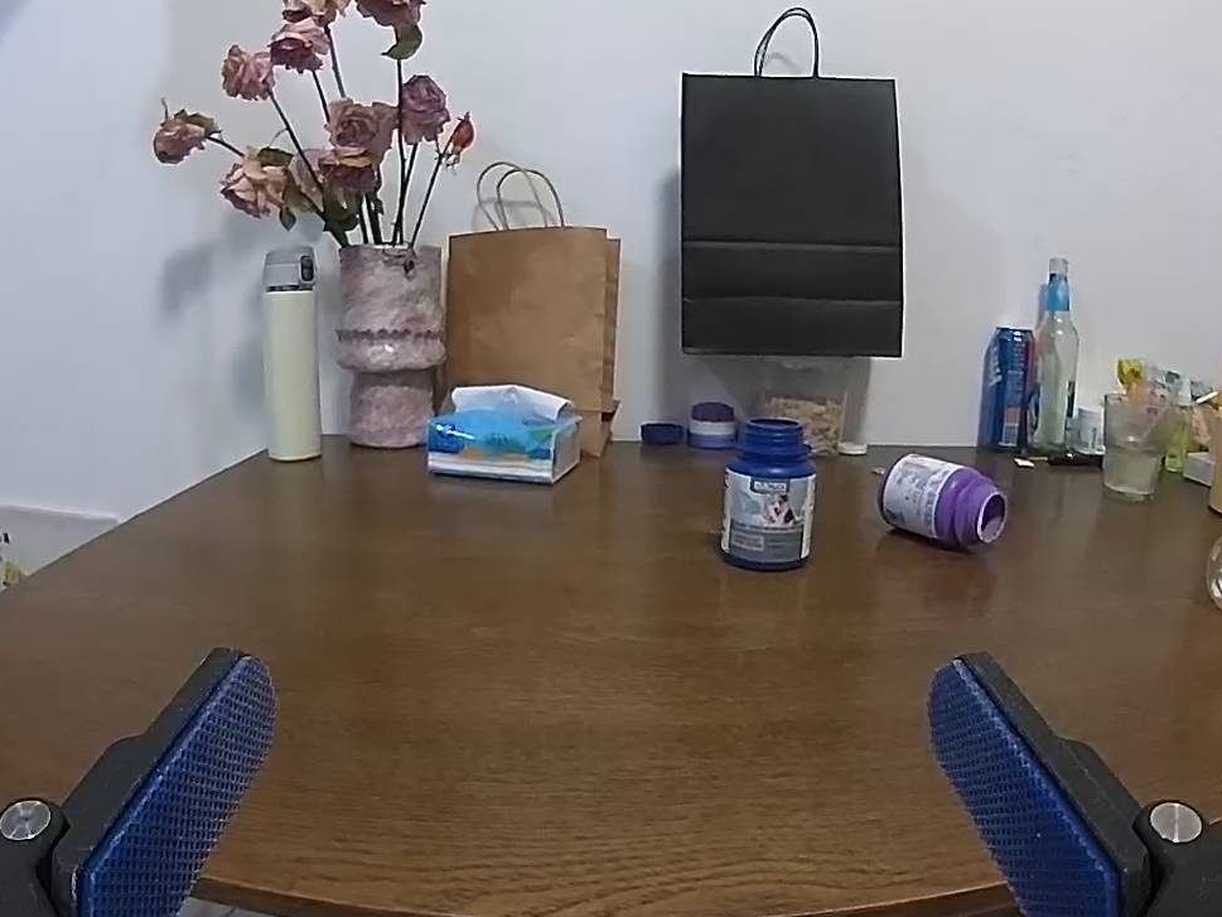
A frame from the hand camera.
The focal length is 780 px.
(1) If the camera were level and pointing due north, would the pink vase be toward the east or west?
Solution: west
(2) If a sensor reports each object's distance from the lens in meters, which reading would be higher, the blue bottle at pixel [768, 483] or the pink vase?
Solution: the pink vase
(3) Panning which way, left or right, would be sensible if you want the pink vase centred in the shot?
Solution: left
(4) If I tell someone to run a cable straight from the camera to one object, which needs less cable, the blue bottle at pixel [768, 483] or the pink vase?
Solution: the blue bottle
